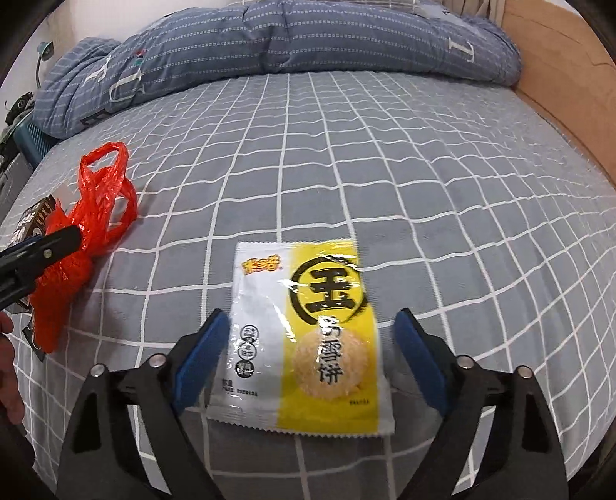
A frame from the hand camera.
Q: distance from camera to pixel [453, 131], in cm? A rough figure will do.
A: 27cm
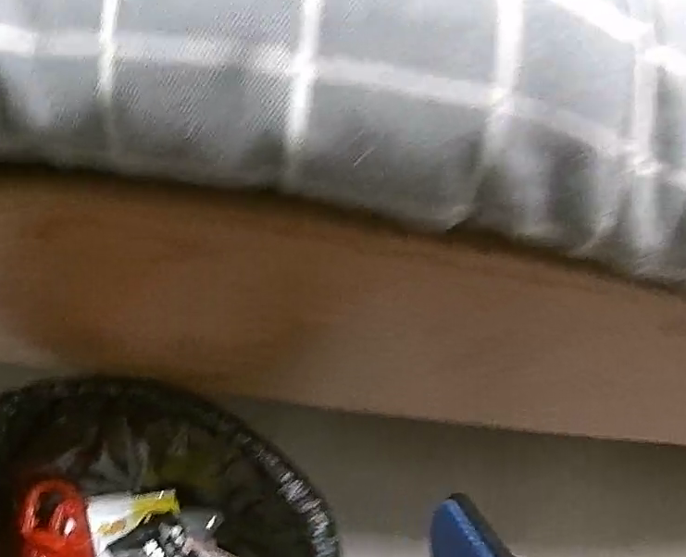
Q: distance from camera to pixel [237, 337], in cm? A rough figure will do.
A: 27cm
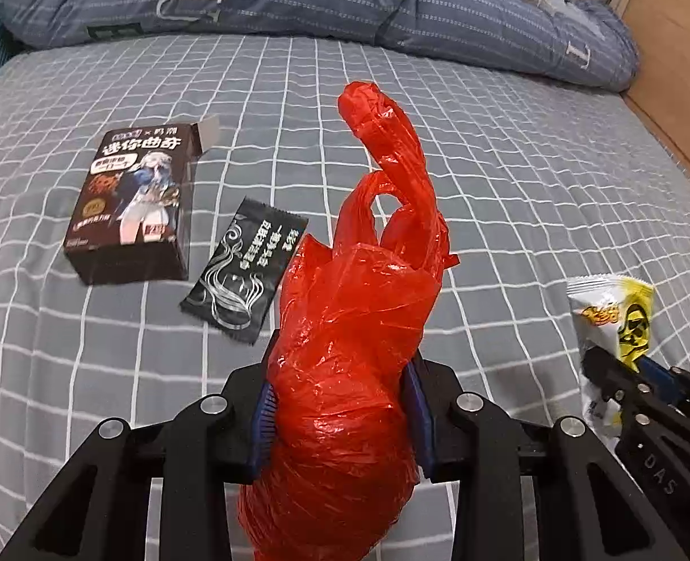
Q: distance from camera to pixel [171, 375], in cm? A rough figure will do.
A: 20cm
